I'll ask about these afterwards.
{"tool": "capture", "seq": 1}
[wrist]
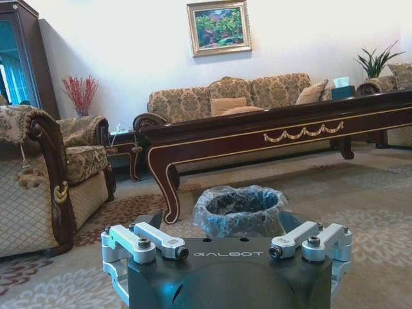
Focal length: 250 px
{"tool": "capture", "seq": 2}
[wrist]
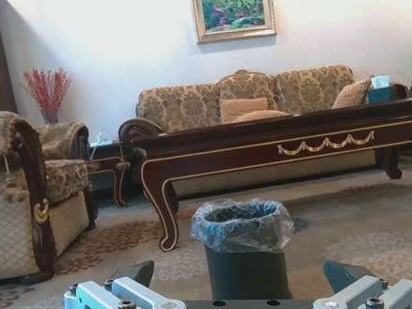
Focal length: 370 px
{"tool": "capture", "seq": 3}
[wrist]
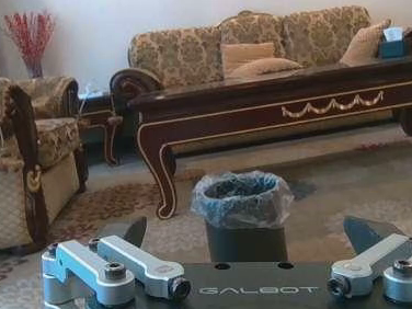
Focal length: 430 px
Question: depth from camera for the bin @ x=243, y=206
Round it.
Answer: 4 feet

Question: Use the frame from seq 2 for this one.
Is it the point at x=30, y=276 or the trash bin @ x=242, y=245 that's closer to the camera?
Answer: The trash bin @ x=242, y=245

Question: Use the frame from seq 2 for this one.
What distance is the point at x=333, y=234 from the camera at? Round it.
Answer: 5 feet

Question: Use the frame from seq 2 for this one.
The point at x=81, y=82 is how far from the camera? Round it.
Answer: 12 feet

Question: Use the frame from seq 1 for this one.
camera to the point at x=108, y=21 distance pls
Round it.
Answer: 10 feet

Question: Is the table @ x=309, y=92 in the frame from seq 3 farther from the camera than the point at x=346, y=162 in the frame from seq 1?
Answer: Nope

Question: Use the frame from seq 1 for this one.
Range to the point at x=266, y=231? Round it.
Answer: 2 feet

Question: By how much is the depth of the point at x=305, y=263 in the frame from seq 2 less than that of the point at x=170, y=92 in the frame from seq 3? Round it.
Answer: 2 feet

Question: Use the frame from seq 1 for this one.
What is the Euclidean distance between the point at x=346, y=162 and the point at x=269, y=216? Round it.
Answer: 6 feet

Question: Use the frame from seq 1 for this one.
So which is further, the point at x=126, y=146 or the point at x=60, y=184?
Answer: The point at x=126, y=146

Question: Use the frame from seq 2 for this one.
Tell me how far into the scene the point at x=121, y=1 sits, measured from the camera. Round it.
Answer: 12 feet

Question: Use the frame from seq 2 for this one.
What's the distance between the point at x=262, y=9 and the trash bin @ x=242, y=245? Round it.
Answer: 11 feet

